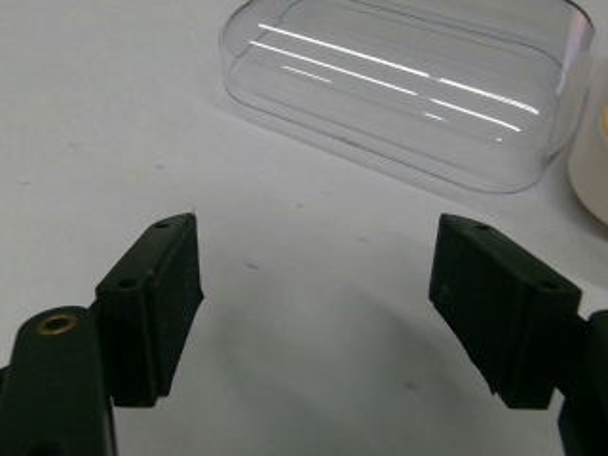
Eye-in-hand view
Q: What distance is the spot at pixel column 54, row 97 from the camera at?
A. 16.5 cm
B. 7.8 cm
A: A.
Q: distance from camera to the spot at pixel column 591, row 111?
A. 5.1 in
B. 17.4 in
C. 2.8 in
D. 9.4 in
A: A.
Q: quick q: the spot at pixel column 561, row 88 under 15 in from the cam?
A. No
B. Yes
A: B.
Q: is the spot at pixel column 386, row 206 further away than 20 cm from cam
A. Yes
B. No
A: B.
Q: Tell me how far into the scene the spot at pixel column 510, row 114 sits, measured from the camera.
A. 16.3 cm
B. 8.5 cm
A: A.
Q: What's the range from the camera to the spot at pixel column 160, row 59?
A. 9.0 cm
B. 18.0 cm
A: B.
